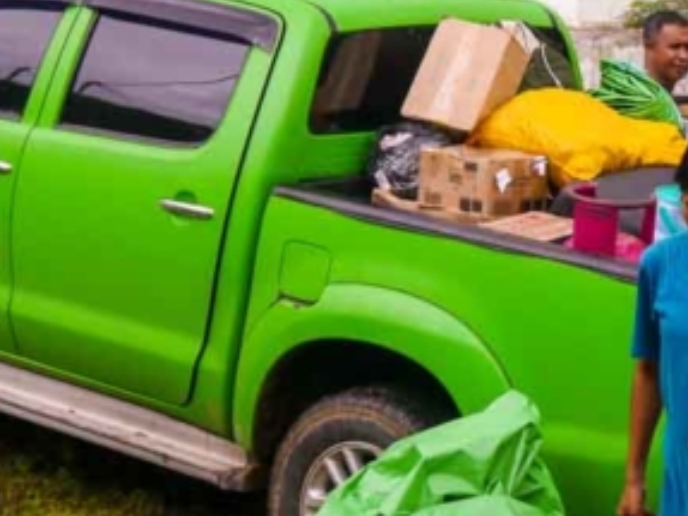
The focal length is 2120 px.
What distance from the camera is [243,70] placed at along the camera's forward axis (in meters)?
6.52

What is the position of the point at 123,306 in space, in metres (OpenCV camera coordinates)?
(-0.69, 0.15, 6.63)

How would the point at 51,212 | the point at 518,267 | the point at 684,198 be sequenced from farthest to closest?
the point at 51,212 → the point at 518,267 → the point at 684,198

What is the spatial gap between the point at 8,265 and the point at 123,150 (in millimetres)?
622

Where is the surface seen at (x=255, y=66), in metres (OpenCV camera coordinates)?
(-0.27, -0.59, 6.49)

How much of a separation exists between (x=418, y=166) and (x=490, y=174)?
327 mm

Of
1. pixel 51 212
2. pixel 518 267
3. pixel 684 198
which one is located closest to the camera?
pixel 684 198

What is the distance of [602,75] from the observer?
7.22 meters

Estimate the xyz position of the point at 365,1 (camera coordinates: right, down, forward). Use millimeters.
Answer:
(69, -824, 6810)

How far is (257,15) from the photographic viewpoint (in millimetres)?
6602

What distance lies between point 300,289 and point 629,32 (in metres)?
8.14

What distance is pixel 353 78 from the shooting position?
21.9ft

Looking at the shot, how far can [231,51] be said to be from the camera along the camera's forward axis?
260 inches

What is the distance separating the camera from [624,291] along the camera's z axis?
5.53 meters

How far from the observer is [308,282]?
621 cm

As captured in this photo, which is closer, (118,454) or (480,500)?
(480,500)

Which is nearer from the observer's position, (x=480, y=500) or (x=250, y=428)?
(x=480, y=500)

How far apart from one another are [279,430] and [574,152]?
48.9 inches

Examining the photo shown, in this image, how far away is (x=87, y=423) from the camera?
22.2 feet

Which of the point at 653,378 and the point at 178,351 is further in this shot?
the point at 178,351

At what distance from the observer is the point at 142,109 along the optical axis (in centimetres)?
671

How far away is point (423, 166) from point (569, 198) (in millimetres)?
474

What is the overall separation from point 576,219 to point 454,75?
0.94 metres
